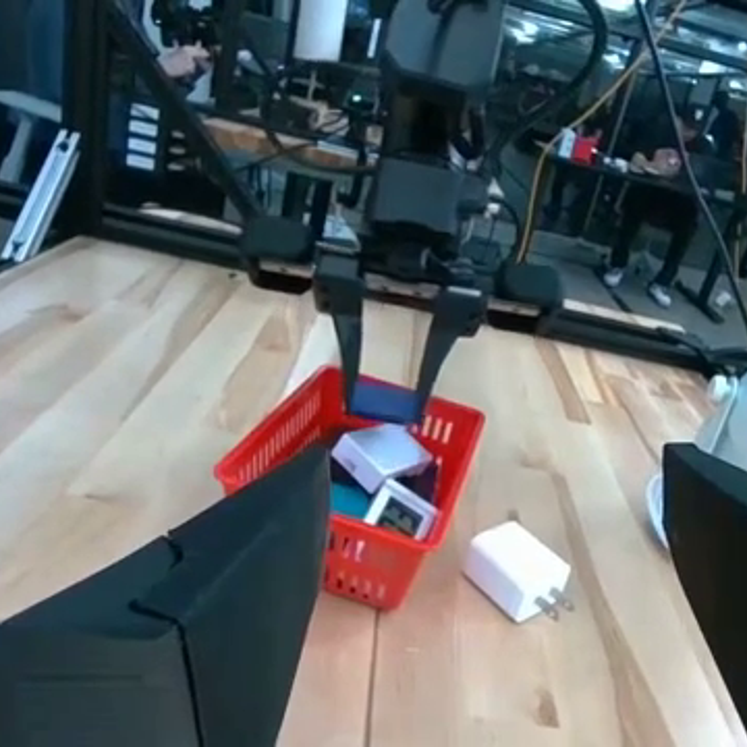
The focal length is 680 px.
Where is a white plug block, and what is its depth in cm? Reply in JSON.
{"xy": [517, 569], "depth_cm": 35.3}
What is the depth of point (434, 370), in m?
0.390
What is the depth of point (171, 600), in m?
0.062
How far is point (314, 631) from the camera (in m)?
0.317
